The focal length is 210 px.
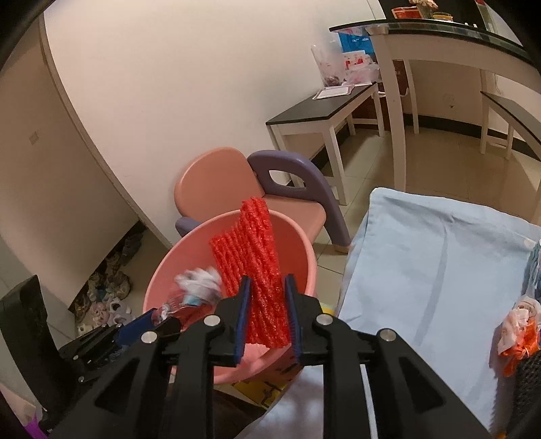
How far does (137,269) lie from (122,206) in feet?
1.995

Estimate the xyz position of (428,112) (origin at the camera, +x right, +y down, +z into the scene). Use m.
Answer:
(1.223, -0.903, 1.058)

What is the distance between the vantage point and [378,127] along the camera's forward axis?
49.26 inches

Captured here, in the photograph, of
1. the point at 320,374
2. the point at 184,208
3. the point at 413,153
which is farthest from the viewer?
the point at 413,153

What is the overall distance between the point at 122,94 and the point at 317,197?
0.703 m

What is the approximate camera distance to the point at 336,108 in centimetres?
70.2

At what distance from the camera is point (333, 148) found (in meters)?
0.752

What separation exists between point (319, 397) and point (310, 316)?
0.101 metres

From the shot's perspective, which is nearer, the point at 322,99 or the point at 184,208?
the point at 184,208

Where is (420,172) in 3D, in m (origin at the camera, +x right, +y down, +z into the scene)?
(0.850, -0.326, 0.918)

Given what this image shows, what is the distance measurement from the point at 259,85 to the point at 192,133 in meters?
0.405

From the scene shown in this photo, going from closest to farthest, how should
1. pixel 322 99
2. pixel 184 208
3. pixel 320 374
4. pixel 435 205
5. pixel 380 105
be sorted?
pixel 320 374, pixel 435 205, pixel 184 208, pixel 322 99, pixel 380 105

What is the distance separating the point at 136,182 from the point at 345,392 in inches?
26.81

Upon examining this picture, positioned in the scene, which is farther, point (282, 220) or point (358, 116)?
point (358, 116)

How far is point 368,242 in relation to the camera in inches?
8.05

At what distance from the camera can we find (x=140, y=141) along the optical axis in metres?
0.506

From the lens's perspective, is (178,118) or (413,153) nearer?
(178,118)

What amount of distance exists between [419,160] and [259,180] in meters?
1.005

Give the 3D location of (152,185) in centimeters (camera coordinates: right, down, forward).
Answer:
(-37.1, -14.1, 57.6)

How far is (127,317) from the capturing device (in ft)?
2.908

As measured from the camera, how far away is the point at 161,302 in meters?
0.248

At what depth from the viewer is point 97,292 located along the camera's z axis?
111.1cm

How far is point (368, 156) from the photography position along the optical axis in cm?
117.1
